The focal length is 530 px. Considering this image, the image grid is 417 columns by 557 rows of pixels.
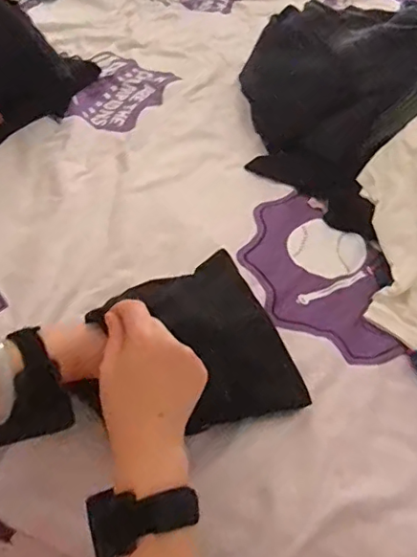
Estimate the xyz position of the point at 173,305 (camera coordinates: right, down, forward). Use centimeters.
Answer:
(-3.5, 2.5, 57.6)

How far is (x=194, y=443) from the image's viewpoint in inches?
20.88

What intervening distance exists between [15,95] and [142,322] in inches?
21.37

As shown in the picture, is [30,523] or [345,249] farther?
[345,249]

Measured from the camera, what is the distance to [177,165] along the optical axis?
79.2cm

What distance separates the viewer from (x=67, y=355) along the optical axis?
0.492 metres

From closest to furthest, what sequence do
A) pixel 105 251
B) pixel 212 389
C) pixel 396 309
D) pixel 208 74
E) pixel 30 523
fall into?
pixel 30 523 < pixel 212 389 < pixel 396 309 < pixel 105 251 < pixel 208 74

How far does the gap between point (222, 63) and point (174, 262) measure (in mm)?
530

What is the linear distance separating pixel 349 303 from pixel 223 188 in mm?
253

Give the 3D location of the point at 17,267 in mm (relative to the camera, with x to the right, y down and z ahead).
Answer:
(-226, -17, 661)

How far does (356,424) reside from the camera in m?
0.536

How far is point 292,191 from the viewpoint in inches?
30.19

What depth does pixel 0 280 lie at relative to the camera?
649 mm

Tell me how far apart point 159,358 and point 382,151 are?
0.475 metres

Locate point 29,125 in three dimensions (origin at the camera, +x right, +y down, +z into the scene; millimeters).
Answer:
(-279, -240, 824)

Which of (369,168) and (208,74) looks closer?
(369,168)

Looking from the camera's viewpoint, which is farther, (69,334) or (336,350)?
(336,350)

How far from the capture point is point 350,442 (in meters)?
0.525

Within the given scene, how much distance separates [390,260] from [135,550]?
1.382 ft

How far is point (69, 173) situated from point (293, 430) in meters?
0.473

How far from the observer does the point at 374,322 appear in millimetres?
613

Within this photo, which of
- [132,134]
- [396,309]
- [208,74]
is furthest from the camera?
[208,74]

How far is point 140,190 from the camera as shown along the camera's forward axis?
747mm
